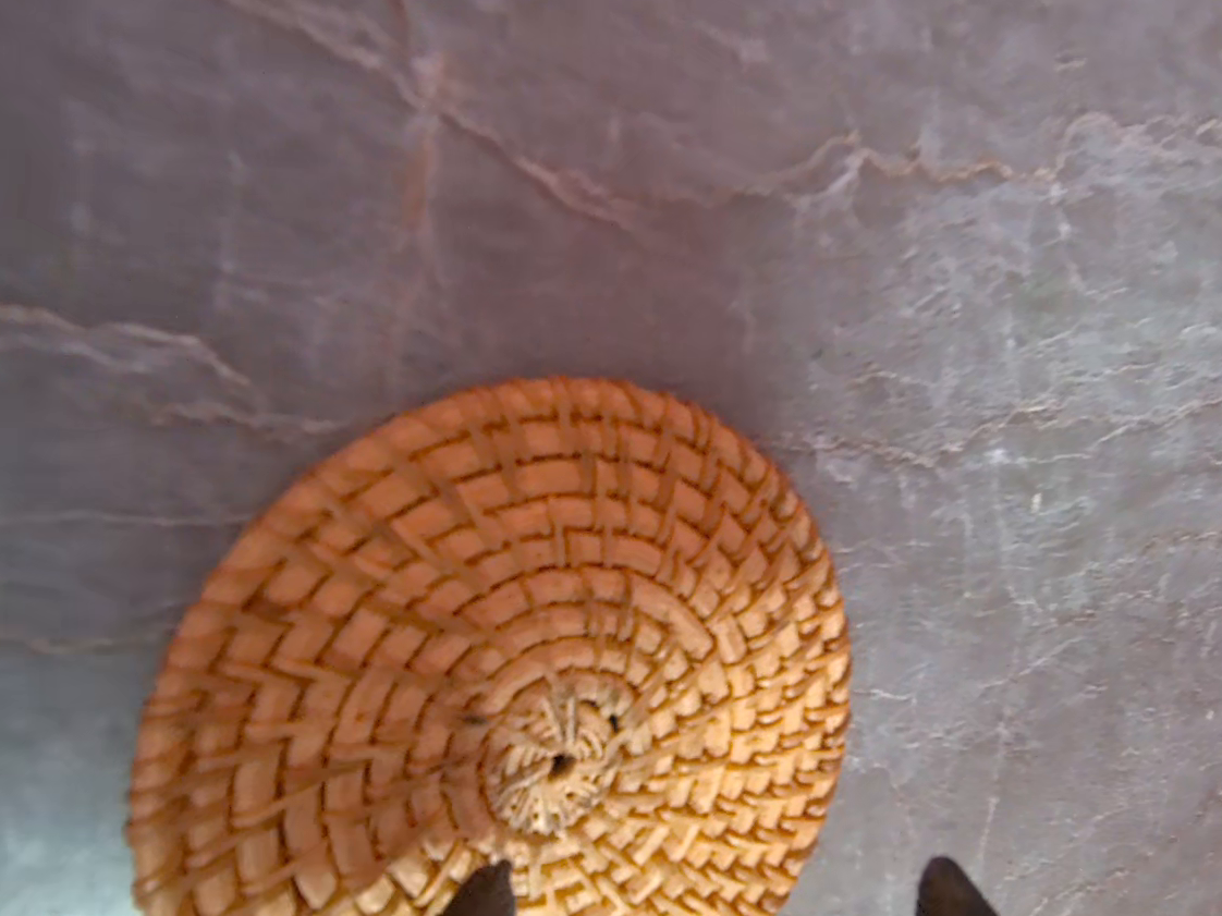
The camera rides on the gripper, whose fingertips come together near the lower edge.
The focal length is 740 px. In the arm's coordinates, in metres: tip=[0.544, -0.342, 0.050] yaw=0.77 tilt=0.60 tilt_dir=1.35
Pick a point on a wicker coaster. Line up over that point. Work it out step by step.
Wicker coaster: pixel (490, 730)
Where the gripper would land: (623, 802)
Gap right in the image ~ -0.020 m
Gap up in the image ~ 0.017 m
Image right, in the arm's axes = (cos(yaw), sin(yaw)) = (cos(0.77), sin(0.77)) = (0.718, 0.696)
Image up, in the arm's axes = (-sin(yaw), cos(yaw)) = (-0.696, 0.718)
Move = gap right * image right + gap up * image up = -0.020 * (0.718, 0.696) + 0.017 * (-0.696, 0.718) = (-0.026, -0.002) m
New position = tip + move = (0.544, -0.342) + (-0.026, -0.002) = (0.518, -0.344) m
Length of the move = sqrt((-0.026)**2 + (-0.002)**2) = 0.026 m
Already lined up (within 0.02 m)? 0.026 >= 0.02, so no
